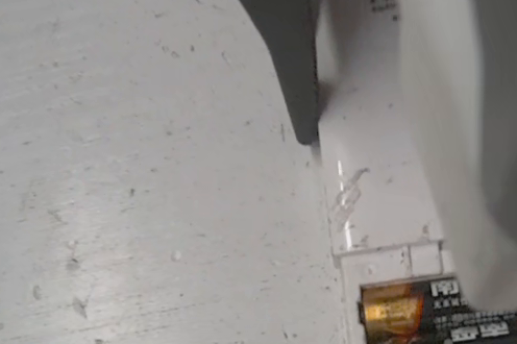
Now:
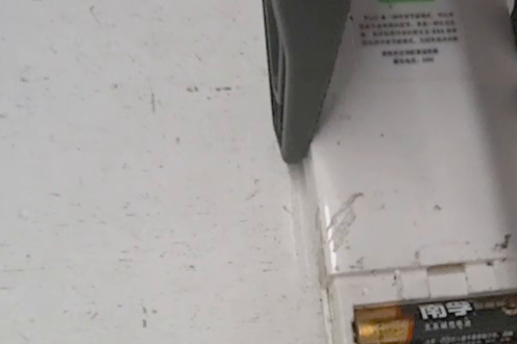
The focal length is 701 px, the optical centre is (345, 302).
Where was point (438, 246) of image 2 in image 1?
moved
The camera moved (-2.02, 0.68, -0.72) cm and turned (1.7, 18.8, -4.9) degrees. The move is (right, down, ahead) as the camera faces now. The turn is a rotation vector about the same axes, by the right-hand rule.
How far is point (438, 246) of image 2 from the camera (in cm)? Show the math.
Same point in image 1: it moved, so can't triangulate
Depth by eye ≈ 14.8 cm
